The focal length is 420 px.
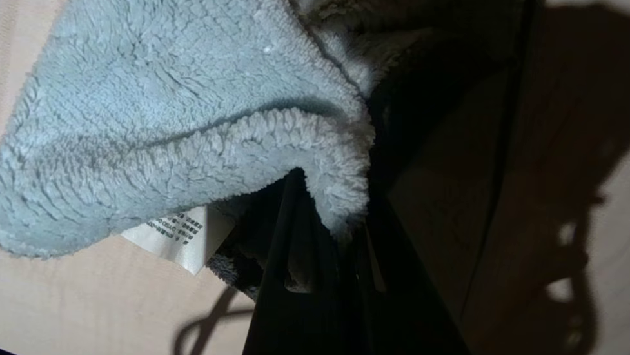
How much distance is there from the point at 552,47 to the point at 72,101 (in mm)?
149

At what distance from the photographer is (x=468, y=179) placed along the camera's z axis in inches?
6.22

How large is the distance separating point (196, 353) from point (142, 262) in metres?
0.058

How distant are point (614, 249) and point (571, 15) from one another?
0.316 ft

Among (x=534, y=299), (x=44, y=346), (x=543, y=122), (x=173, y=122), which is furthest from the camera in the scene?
(x=44, y=346)

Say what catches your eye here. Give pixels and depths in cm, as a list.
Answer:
- cloth (177, 117): 11.7 cm

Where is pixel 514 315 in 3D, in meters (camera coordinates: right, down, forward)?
(0.088, 0.061, 0.185)

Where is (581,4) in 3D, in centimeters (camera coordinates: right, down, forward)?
(8.2, -5.3, 13.0)

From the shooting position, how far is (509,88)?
0.467ft

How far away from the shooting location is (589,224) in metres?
0.164

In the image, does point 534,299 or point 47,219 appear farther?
point 534,299

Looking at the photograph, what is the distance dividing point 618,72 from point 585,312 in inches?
4.11

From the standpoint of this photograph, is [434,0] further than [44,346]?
No

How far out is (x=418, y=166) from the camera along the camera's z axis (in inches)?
6.14

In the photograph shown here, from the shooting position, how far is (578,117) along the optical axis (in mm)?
145

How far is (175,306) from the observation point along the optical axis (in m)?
0.199

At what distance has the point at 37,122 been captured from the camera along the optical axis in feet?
0.390

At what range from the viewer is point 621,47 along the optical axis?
134 mm
